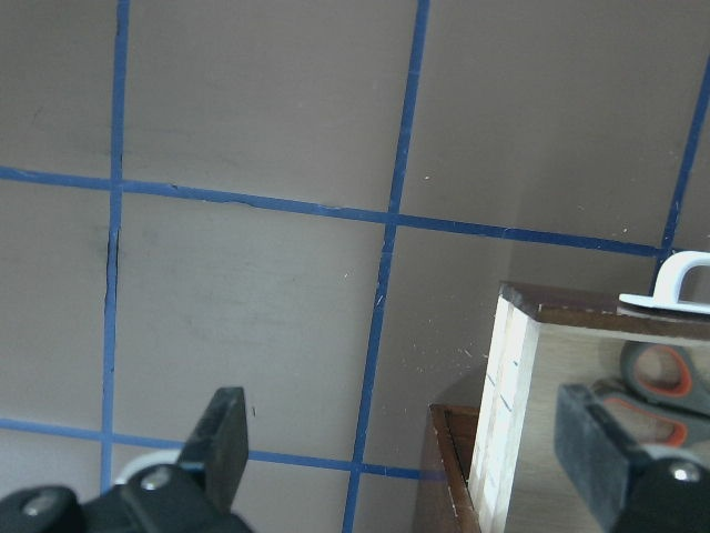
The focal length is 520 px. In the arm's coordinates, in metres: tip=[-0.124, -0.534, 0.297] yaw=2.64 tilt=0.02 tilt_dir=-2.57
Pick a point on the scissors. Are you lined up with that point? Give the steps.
Scissors: pixel (673, 405)
Going straight down, the gripper lands at: (381, 246)
Offset right in the picture ≈ 0.187 m
Offset up in the picture ≈ -0.087 m
Picture right, in the arm's axes = (cos(yaw), sin(yaw)) = (cos(2.64), sin(2.64)) = (-0.877, 0.481)
Picture up, in the arm's axes = (-sin(yaw), cos(yaw)) = (-0.481, -0.877)
Move = offset right × picture right + offset up × picture up = 0.187 × (-0.877, 0.481) + (-0.087) × (-0.481, -0.877) = (-0.122, 0.166) m
New position = tip + move = (-0.124, -0.534) + (-0.122, 0.166) = (-0.246, -0.368) m
Length of the move = √((-0.122)² + 0.166²) = 0.206 m
Lined up (within 0.02 m)? 0.206 ≥ 0.02, so no
